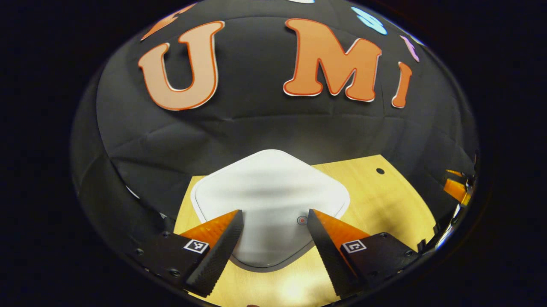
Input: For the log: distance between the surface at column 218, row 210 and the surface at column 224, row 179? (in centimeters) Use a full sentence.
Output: Measured in 3D, the distance from the surface at column 218, row 210 to the surface at column 224, row 179 is 7.3 centimetres.
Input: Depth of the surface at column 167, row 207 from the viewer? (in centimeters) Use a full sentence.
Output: The surface at column 167, row 207 is at a depth of 59.1 centimetres.
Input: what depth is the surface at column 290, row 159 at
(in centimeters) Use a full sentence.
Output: The depth of the surface at column 290, row 159 is 30.3 centimetres.
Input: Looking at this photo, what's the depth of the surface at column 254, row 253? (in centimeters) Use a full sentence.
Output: Looking through the camera, the surface at column 254, row 253 is about 12.5 centimetres away.
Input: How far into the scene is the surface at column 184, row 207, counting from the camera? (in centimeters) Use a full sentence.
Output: The picture puts the surface at column 184, row 207 at a depth of 48.4 centimetres.
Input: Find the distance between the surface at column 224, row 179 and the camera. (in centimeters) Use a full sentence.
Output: Judging by eye, the surface at column 224, row 179 is 24.1 centimetres from the camera.
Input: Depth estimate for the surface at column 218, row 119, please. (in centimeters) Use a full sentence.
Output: The range from the camera to the surface at column 218, row 119 is 41.1 centimetres.
